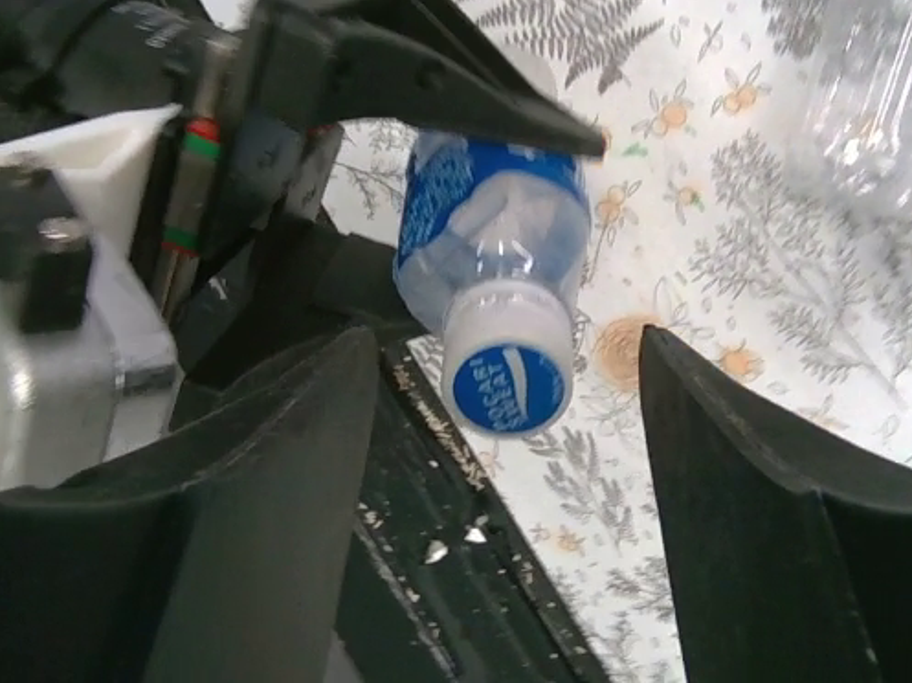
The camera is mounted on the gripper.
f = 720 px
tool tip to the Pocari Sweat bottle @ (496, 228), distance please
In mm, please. about 48 millimetres
